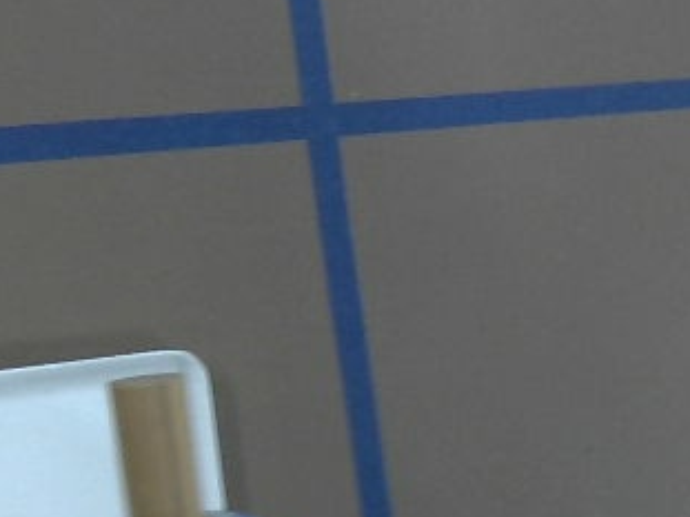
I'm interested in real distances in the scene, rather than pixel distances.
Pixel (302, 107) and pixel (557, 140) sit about 8.6 cm from each other.
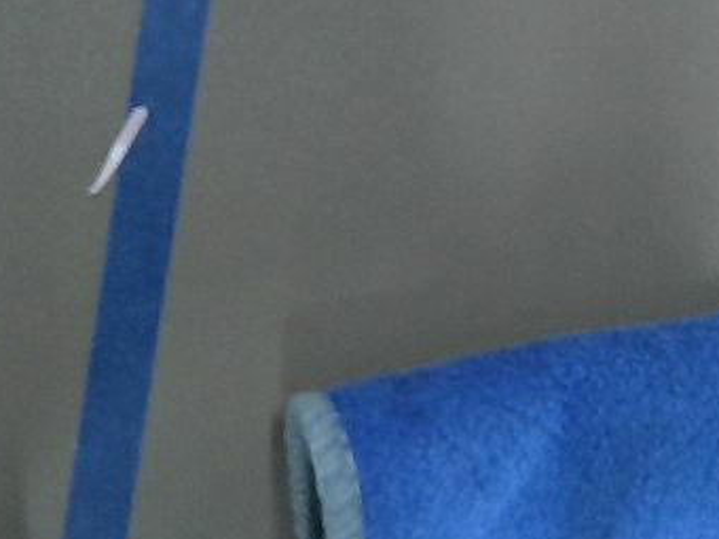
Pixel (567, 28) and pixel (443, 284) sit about 4.7 cm from each other.
